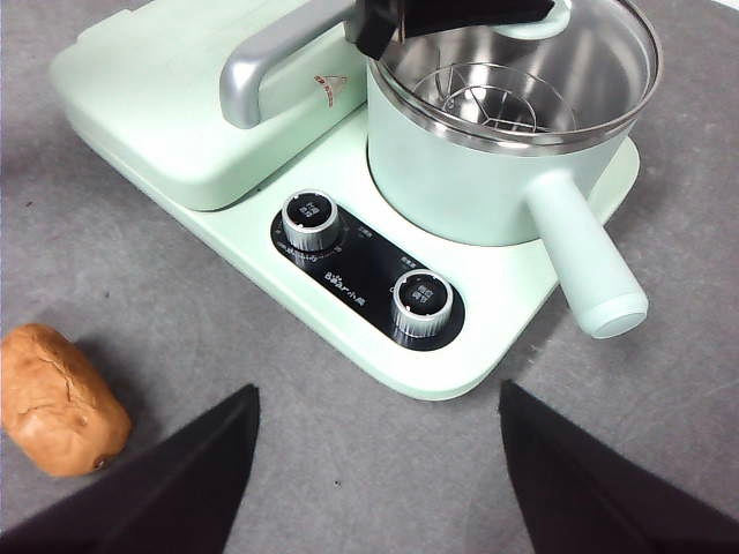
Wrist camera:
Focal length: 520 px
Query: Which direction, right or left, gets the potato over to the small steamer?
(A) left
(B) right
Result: (B) right
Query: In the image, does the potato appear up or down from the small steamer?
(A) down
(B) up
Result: (A) down
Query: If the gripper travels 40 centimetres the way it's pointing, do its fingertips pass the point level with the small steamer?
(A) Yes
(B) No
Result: (A) Yes
